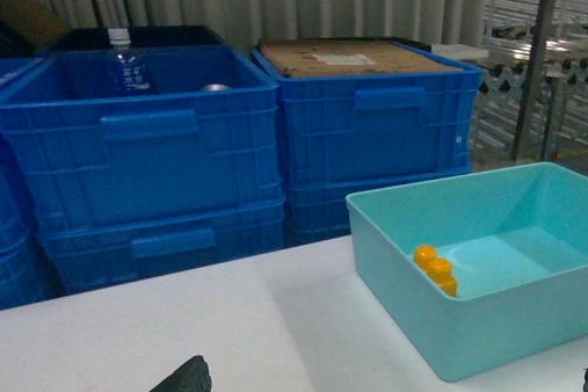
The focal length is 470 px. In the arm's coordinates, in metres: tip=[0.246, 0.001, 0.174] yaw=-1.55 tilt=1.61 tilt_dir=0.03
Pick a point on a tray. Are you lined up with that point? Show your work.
Tray: at (539, 303)
Spot straight below the gripper: below the picture
Error right in the picture ≈ 0.144 m
Error up in the picture ≈ 0.261 m
Picture right, in the arm's axes = (cos(yaw), sin(yaw)) = (cos(-1.55), sin(-1.55)) = (0.021, -1.000)
Picture up, in the arm's axes = (-sin(yaw), cos(yaw)) = (1.000, 0.021)
Move = error right × picture right + error up × picture up = 0.144 × (0.021, -1.000) + 0.261 × (1.000, 0.021) = (0.264, -0.139) m
Target = tip + move = (0.246, 0.001) + (0.264, -0.139) = (0.510, -0.138) m
Distance to move = √(0.264² + (-0.139)²) = 0.298 m
Lined up (within 0.02 m)? 0.298 ≥ 0.02, so no
